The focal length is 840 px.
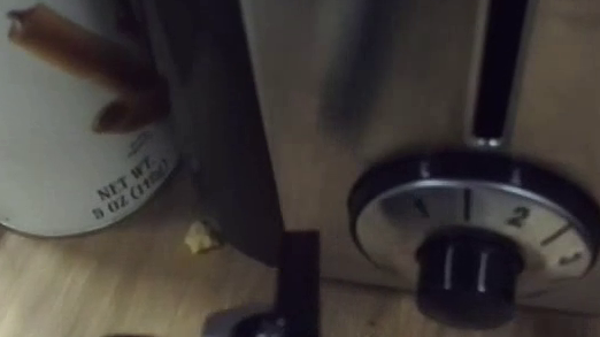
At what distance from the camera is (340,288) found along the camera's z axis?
0.723 feet

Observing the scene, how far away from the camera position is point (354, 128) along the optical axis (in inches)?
6.01

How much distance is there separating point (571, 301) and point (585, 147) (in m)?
0.064

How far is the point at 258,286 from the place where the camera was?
0.730 feet

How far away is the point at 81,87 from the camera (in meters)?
0.193

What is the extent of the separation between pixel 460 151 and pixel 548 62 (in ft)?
0.092

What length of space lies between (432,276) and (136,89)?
8.8cm

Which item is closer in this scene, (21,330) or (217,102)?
(217,102)

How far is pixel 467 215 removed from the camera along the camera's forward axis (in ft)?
0.509

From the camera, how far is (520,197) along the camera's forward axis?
0.487 ft

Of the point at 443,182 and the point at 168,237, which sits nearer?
the point at 443,182

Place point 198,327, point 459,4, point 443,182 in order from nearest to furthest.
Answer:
point 459,4 → point 443,182 → point 198,327

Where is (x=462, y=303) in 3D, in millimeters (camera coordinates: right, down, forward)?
(31, 26, 161)

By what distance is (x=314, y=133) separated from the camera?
15.7 centimetres

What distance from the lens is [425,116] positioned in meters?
0.146

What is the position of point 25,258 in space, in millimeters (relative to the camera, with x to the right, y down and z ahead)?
(-74, 24, 231)

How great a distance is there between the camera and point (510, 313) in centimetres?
16.3

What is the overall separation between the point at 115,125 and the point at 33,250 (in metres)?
0.049

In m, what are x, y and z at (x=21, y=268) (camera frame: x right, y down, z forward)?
(-0.075, 0.027, 0.230)

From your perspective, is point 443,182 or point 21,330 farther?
point 21,330

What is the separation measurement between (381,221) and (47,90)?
0.263ft

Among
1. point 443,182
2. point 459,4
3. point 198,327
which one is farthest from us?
point 198,327
